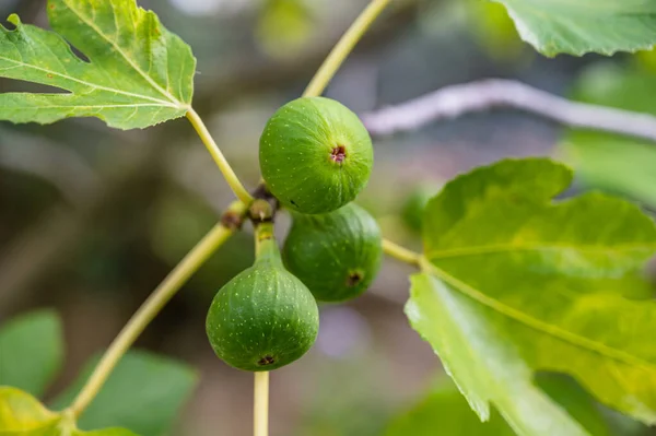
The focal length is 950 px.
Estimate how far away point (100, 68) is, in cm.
30.9
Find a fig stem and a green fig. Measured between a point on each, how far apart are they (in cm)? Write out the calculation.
Fig stem: at (151, 310), depth ≈ 32.6 cm
Green fig: at (262, 315), depth ≈ 27.9 cm
Offset across the image ≈ 4.2 cm
Depth offset = 32.6 − 27.9 = 4.7 cm
Distance = √(offset across the image² + depth offset²) = √(4.2² + 4.7²) = 6.3 cm
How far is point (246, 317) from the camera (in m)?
0.280
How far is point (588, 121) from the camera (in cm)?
46.6
